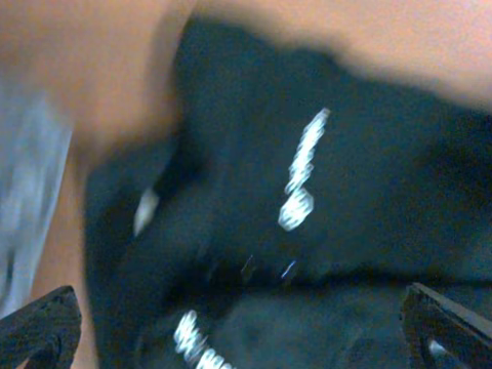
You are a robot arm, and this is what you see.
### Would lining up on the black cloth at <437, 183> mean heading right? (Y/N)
Y

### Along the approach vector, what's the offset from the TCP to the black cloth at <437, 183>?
About 24.8 centimeters.

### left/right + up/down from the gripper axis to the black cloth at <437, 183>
Right 20.8 centimeters, down 8.2 centimeters.

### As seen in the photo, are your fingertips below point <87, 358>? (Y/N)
N.

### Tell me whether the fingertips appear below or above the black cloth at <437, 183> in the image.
Below.

